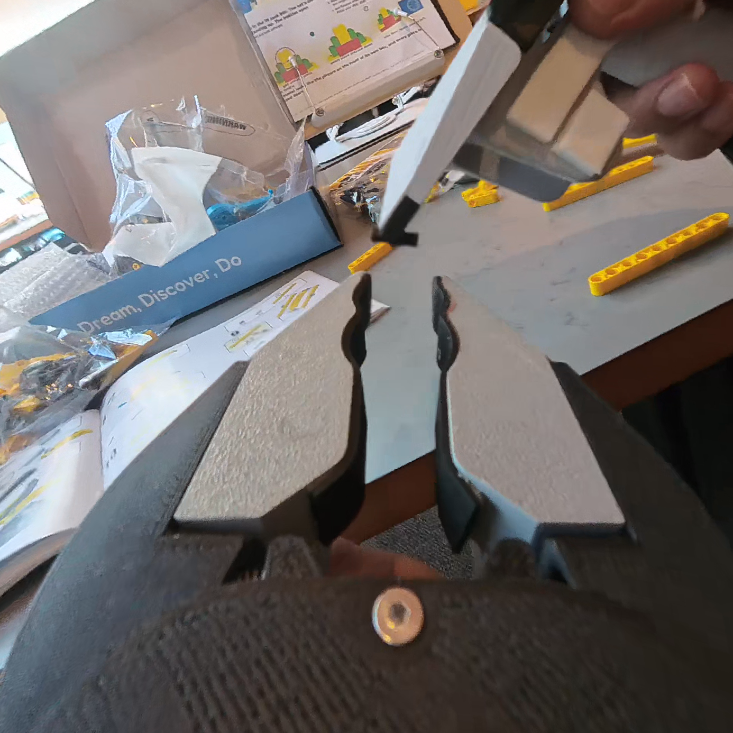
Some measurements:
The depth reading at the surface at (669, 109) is five inches.
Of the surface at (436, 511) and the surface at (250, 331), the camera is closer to the surface at (250, 331).
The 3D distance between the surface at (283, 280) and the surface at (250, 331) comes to three inches.
